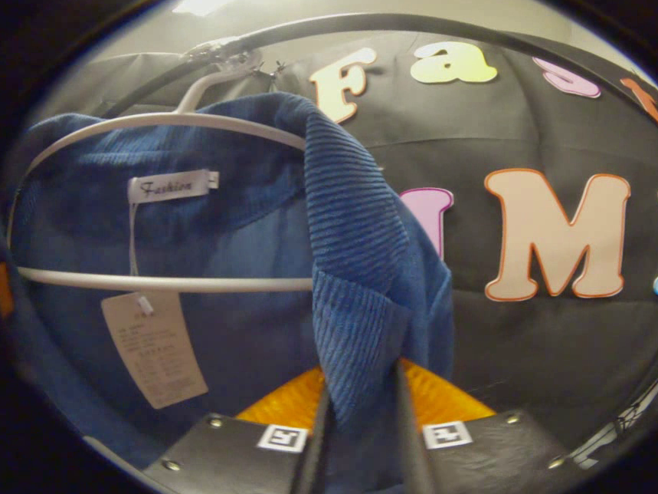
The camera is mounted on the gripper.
the spot at pixel (226,115) z distance from camera - 11.3 cm
the spot at pixel (512,284) z-depth - 37.4 cm
the spot at pixel (345,382) range from camera - 9.8 cm
3D dist the spot at pixel (397,83) to the spot at pixel (547,311) - 73.2 cm
d_depth(the spot at pixel (397,83), the spot at pixel (478,90)) - 12.2 cm
larger camera distance the spot at pixel (335,294) or the spot at pixel (547,311) - the spot at pixel (547,311)
the spot at pixel (345,382) / the spot at pixel (335,294) distance - 4.8 cm
